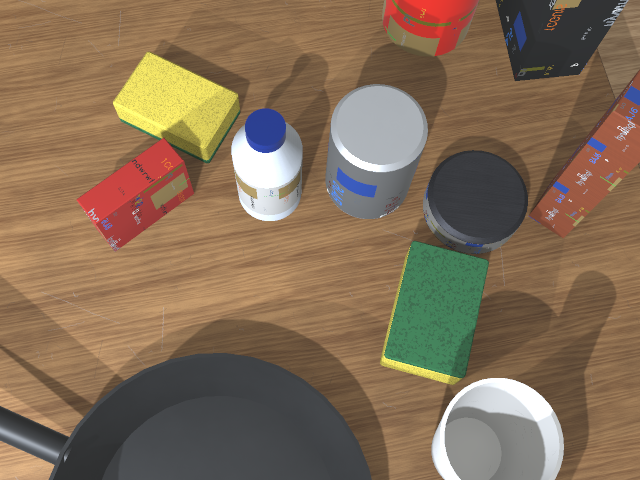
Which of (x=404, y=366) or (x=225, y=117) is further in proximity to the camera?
(x=225, y=117)

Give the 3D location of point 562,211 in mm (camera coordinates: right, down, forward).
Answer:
(200, -23, 656)

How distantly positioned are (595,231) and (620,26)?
3.345 feet

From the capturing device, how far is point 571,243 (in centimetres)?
69.2

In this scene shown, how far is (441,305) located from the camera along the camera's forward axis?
24.77 inches

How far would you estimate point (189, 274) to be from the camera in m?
0.672

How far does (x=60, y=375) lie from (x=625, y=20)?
52.91 inches

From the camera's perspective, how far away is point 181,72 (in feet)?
2.280

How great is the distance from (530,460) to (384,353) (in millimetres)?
132

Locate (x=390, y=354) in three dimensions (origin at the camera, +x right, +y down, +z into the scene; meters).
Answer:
(0.054, 0.089, 0.615)

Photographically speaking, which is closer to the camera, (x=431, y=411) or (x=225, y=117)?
(x=431, y=411)

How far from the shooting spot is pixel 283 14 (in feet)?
2.483

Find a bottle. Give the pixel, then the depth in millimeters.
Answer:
(268,165), 597 millimeters

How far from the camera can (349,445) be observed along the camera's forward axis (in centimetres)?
59.3

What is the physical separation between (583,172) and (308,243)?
0.232m

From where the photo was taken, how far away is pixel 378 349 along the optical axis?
0.657m

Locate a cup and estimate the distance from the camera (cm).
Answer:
[498,434], 62.9 cm

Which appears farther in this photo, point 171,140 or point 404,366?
point 171,140

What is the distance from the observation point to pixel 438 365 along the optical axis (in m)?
0.614
